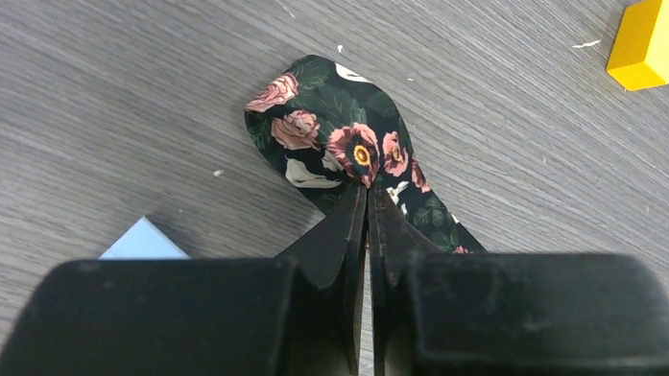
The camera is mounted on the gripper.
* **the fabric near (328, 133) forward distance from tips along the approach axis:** 0.4 in
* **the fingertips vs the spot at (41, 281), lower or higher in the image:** higher
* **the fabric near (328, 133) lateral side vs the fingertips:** left
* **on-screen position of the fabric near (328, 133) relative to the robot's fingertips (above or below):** above
